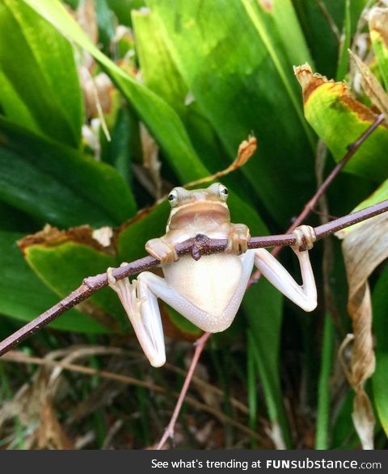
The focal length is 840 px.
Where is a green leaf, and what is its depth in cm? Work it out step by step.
Location: (267, 347)
Opposite edges: (259, 281), (288, 447)
Span in the image = √((288 − 259)² + (447 − 281)²) = 169 px
Physical span ≈ 7.3 cm
Distance = focal length × physical span / span in the image = 840 × 7.3 / 169 = 36.3 cm
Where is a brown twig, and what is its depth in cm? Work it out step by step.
Location: (305, 216)
Opposite edges: (159, 443), (380, 114)
Span in the image = √((380 − 159)² + (443 − 114)²) = 396 px
Physical span ≈ 14.5 cm
Distance = focal length × physical span / span in the image = 840 × 14.5 / 396 = 30.8 cm
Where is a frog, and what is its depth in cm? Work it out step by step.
Location: (208, 273)
Opposite edges: (121, 302), (312, 229)
Span in the image = √((312 − 121)² + (302 − 229)²) = 204 px
Physical span ≈ 6.2 cm
Distance = focal length × physical span / span in the image = 840 × 6.2 / 204 = 25.5 cm
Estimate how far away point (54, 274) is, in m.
0.323
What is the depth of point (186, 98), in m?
0.359
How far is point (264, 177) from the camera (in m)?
0.352
